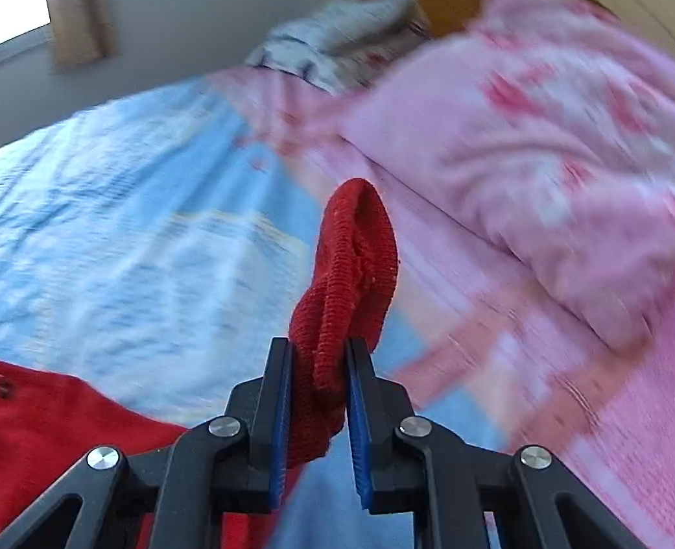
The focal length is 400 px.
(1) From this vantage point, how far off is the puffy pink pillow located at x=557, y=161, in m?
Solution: About 0.382 m
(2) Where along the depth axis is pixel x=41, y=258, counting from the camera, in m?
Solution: About 0.461 m
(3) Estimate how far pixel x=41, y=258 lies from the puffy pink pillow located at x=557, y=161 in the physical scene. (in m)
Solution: About 0.684 m
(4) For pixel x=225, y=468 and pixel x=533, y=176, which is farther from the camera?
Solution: Pixel x=533, y=176
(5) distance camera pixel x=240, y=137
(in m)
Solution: About 0.705 m
